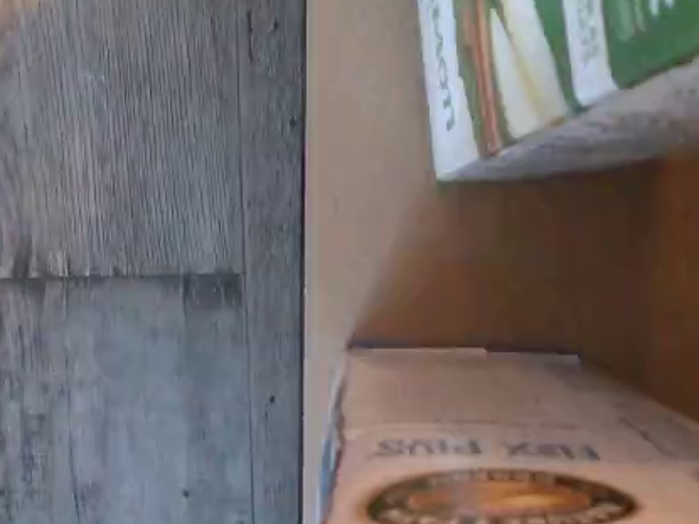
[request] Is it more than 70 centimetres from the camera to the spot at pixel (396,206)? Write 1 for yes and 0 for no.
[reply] 0
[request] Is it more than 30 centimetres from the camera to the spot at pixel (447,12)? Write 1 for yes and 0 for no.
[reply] 0
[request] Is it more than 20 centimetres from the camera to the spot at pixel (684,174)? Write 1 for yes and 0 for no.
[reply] 1
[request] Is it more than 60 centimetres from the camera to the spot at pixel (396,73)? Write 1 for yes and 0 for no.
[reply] 0
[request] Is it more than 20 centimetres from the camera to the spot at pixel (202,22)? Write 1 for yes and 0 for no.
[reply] 1
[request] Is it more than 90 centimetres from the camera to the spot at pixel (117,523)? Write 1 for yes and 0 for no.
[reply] 0
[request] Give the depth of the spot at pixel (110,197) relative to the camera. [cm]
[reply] 36.8 centimetres from the camera.
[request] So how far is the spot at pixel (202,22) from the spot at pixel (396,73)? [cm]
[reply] Best guess: 10.8 centimetres.
